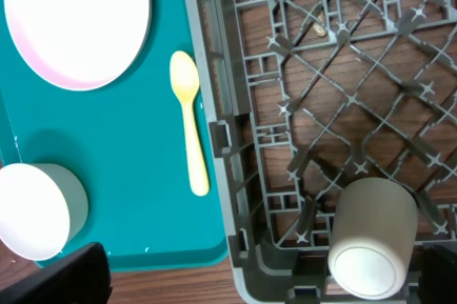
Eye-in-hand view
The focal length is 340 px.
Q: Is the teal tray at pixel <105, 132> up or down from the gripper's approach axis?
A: down
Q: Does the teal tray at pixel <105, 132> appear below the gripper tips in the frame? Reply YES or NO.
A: NO
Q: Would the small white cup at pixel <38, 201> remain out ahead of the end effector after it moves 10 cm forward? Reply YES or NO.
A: YES
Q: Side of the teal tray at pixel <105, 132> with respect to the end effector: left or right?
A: left
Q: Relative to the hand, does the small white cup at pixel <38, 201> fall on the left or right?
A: left
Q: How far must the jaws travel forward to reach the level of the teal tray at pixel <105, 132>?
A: 30.4 cm
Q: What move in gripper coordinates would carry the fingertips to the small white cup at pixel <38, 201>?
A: 26.8 cm to the left, 16.4 cm down and 25.9 cm forward
